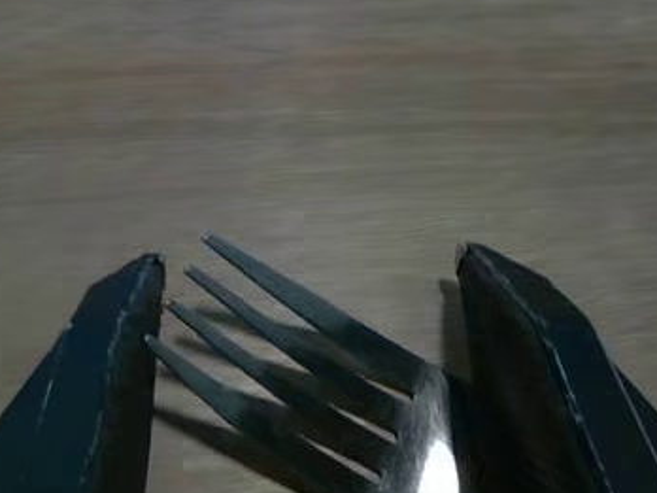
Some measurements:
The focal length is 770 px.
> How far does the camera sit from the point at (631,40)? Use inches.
5.7
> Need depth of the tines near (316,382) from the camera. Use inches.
4.2
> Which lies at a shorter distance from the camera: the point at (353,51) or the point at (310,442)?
point at (310,442)
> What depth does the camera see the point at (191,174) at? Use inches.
4.7
